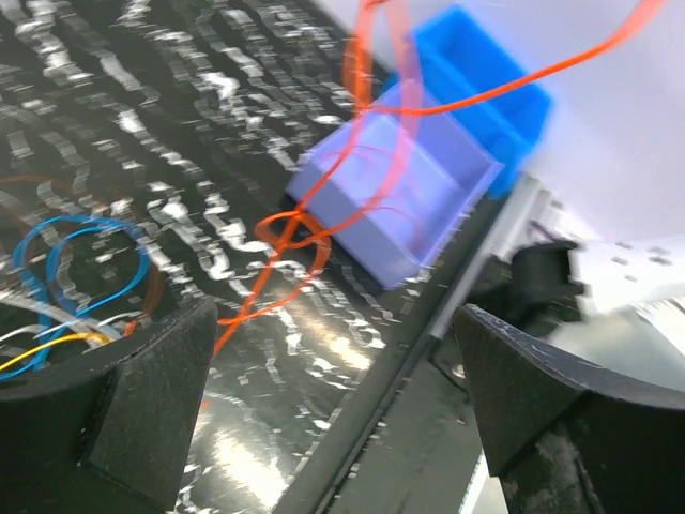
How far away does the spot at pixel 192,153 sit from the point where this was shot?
449 mm
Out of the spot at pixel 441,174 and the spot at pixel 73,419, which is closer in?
The spot at pixel 73,419
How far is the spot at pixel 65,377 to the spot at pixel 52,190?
375 mm
